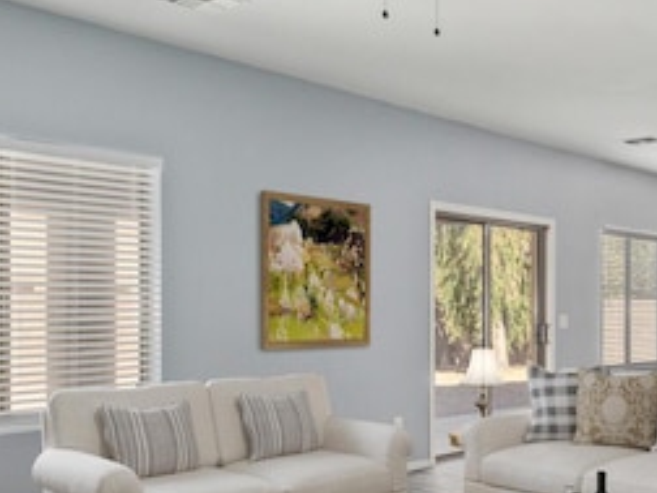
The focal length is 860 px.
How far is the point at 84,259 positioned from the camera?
5.02 m

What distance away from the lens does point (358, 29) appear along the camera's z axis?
4793mm

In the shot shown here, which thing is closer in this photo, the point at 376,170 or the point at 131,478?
the point at 131,478

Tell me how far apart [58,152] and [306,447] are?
2.01m

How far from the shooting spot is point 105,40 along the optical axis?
16.8 ft

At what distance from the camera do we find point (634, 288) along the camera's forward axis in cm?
859

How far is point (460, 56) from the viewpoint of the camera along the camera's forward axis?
16.7 ft

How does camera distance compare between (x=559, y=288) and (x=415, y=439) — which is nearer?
(x=415, y=439)

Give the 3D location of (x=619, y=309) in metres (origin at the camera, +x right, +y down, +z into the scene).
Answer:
(2.95, 0.62, 8.35)

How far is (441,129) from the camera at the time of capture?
6.69m

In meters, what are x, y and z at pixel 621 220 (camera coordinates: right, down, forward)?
(2.93, -0.28, 8.27)

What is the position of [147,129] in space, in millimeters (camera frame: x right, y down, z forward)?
(-969, -642, 5240)

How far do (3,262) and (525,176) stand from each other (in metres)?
4.21

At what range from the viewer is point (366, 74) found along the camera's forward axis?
5644 millimetres

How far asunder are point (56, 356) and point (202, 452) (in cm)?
109

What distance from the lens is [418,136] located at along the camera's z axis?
6.53 meters

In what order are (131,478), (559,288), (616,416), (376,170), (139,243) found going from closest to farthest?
1. (131,478)
2. (616,416)
3. (139,243)
4. (376,170)
5. (559,288)

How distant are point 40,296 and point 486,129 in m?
3.67

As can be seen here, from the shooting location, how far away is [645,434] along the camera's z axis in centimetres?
431

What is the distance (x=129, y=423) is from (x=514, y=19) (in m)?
2.72

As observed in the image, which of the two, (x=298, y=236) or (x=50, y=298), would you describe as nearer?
(x=50, y=298)

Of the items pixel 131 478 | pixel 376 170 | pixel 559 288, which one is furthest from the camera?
pixel 559 288

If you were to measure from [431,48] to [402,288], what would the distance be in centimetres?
196
